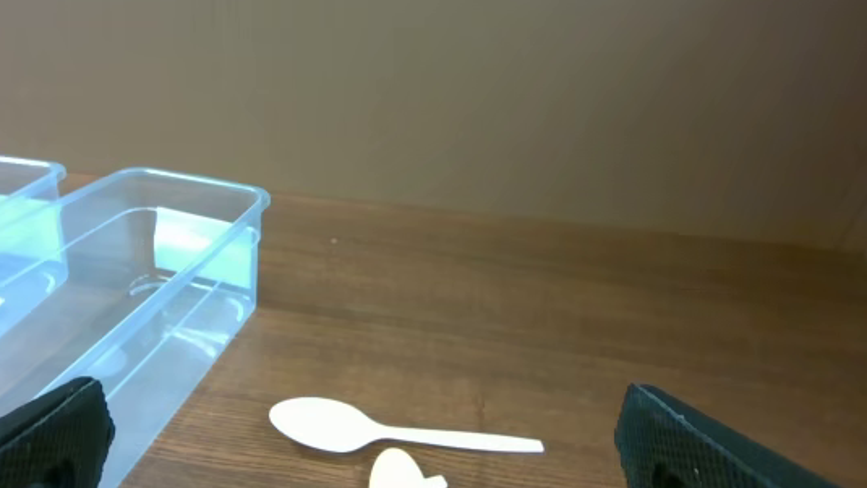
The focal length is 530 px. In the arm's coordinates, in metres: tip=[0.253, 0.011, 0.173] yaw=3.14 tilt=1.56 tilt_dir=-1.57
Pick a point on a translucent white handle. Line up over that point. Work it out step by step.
Translucent white handle: pixel (477, 441)
Where the gripper would land: below the picture
Gap right in the picture ≈ 0.083 m
Gap up in the picture ≈ 0.160 m
Picture right, in the arm's axes = (cos(yaw), sin(yaw)) = (cos(3.14), sin(3.14)) = (-1.000, 0.002)
Picture up, in the arm's axes = (-sin(yaw), cos(yaw)) = (-0.002, -1.000)
Move = gap right × picture right + gap up × picture up = 0.083 × (-1.000, 0.002) + 0.160 × (-0.002, -1.000) = (-0.083, -0.160) m
Target = tip + move = (0.253, 0.011) + (-0.083, -0.160) = (0.170, -0.149) m
Distance to move = √((-0.083)² + (-0.160)²) = 0.180 m
Lined up before the move (within 0.02 m)? 0.180 ≥ 0.02, so no
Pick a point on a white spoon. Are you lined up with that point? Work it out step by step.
White spoon: pixel (323, 423)
Where the gripper would land: below the picture
Gap right in the picture ≈ -0.011 m
Gap up in the picture ≈ 0.157 m
Picture right, in the arm's axes = (cos(yaw), sin(yaw)) = (cos(3.14), sin(3.14)) = (-1.000, 0.002)
Picture up, in the arm's axes = (-sin(yaw), cos(yaw)) = (-0.002, -1.000)
Move = gap right × picture right + gap up × picture up = -0.011 × (-1.000, 0.002) + 0.157 × (-0.002, -1.000) = (0.011, -0.157) m
Target = tip + move = (0.253, 0.011) + (0.011, -0.157) = (0.264, -0.146) m
Distance to move = √(0.011² + (-0.157)²) = 0.157 m
Lined up (within 0.02 m)? 0.157 ≥ 0.02, so no
